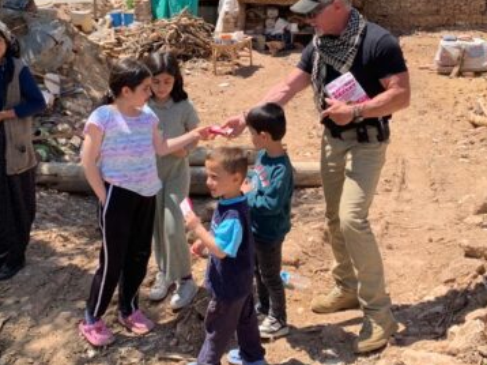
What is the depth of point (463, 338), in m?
3.099
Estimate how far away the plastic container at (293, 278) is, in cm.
410.5
